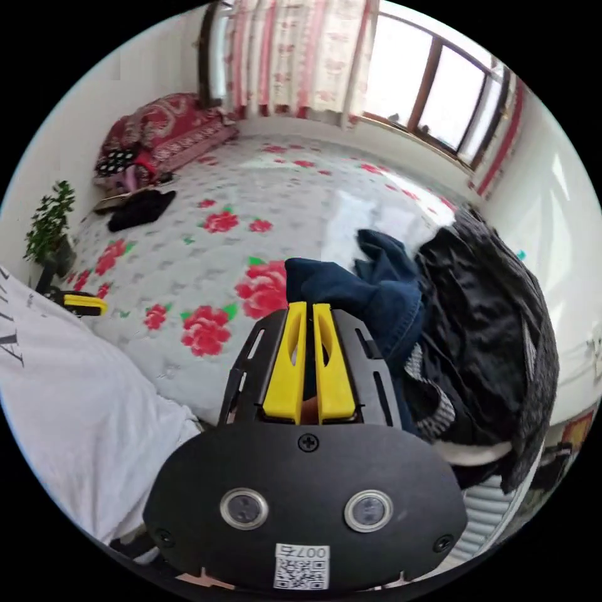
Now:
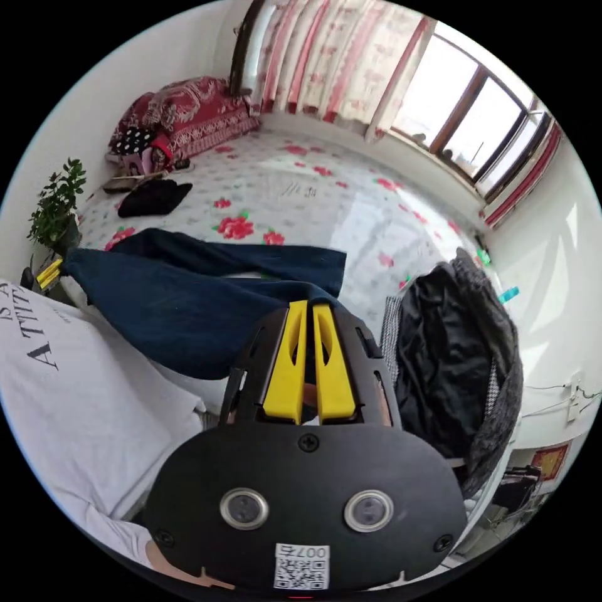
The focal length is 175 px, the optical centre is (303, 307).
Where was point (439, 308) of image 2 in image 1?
[450, 270]
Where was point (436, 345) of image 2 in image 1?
[457, 312]
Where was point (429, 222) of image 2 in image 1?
[420, 198]
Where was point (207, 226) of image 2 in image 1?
[193, 224]
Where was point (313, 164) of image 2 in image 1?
[293, 159]
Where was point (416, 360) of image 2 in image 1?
[439, 334]
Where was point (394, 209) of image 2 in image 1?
[382, 190]
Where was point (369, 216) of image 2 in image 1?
[358, 198]
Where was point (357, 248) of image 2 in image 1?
[351, 227]
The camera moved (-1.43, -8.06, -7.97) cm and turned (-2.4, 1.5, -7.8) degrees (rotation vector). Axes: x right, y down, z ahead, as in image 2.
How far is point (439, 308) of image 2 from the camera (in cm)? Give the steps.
Match in image 1: (450, 270)
Lens distortion: too large to triangulate
Estimated depth ≈ 59.3 cm
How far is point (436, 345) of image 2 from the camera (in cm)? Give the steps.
Match in image 1: (457, 312)
Lens distortion: too large to triangulate
Estimated depth ≈ 55.4 cm
